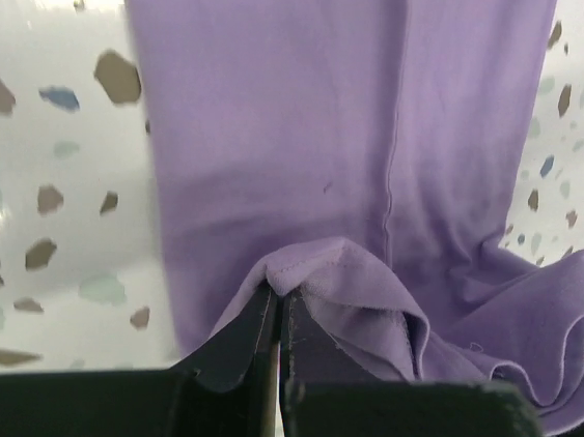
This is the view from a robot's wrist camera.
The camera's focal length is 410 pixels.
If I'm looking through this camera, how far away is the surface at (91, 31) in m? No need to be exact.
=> 0.14
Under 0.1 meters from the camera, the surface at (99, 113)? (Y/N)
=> N
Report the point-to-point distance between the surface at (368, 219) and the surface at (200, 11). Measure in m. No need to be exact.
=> 0.13
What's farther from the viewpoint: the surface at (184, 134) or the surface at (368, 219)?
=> surface at (368, 219)
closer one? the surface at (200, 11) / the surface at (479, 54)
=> surface at (200, 11)
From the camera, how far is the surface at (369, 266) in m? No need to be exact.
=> 0.17
